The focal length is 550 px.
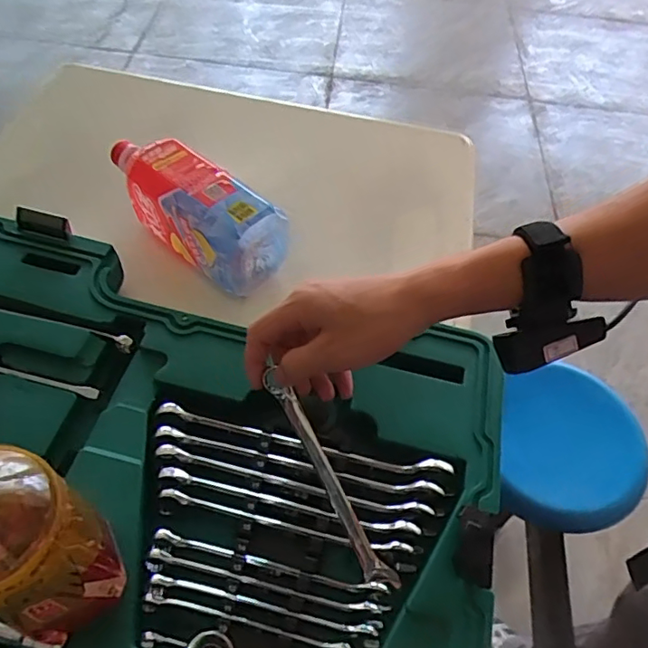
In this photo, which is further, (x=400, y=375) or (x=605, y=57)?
(x=605, y=57)

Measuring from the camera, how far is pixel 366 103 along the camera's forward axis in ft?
6.645

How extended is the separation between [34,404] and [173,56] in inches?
84.11

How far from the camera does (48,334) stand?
46.9 cm

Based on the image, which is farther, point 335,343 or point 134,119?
point 134,119

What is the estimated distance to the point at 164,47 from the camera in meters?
2.241

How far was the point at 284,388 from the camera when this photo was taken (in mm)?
396

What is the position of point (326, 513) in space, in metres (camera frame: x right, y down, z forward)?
(0.002, 0.140, 0.408)

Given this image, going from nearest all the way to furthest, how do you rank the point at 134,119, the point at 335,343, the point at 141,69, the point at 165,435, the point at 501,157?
the point at 335,343 < the point at 165,435 < the point at 134,119 < the point at 501,157 < the point at 141,69

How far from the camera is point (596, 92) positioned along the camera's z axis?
2.196 m

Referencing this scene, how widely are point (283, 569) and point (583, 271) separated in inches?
11.12

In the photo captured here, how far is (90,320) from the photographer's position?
0.476 m

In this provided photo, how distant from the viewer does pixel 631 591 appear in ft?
2.268

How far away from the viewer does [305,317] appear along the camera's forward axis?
366 mm

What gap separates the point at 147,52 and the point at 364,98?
2.985ft

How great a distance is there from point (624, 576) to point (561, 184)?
1.214 metres

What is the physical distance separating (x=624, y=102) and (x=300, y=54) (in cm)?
129.0

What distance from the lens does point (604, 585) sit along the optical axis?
1.132 metres

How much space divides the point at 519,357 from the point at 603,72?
2.395 m

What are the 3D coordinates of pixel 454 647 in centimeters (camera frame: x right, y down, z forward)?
(8.4, 20.8, 35.5)

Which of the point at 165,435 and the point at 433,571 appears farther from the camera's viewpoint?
the point at 165,435

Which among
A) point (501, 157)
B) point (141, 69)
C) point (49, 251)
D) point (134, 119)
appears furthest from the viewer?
point (141, 69)

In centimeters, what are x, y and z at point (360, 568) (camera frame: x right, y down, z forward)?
(2.6, 17.4, 39.2)
